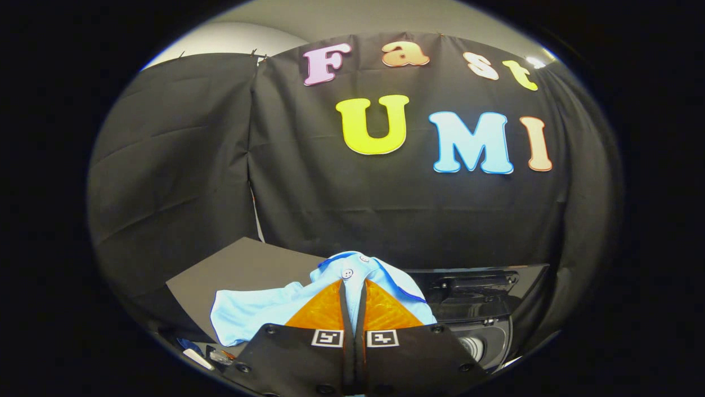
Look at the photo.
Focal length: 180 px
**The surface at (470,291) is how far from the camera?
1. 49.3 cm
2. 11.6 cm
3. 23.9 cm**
3

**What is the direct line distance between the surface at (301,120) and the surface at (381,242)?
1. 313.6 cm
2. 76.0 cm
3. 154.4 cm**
2

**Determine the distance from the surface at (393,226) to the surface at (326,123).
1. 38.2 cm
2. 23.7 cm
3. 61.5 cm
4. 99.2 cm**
3

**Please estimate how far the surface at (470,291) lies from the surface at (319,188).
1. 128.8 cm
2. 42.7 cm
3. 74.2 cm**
3

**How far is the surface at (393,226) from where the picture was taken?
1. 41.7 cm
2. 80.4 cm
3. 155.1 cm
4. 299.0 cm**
2

